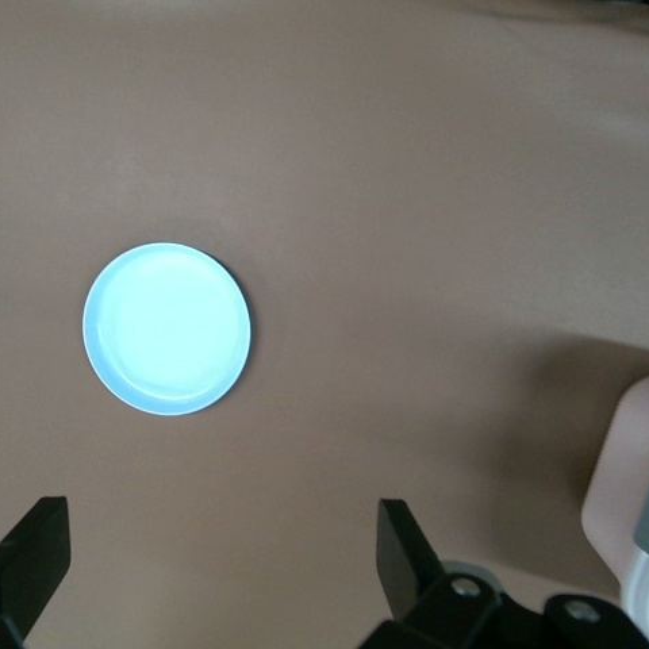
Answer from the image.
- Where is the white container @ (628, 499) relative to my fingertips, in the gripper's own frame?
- 32.7cm right / 10.6cm down / 27.0cm forward.
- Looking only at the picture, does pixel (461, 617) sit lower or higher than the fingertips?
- Lower.
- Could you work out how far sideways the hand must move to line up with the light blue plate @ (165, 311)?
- 8.9cm left.
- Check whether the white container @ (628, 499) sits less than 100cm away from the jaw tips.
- Yes.
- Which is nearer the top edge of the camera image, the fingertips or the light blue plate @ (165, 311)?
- The light blue plate @ (165, 311).
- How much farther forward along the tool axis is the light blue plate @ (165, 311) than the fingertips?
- 41.2cm.
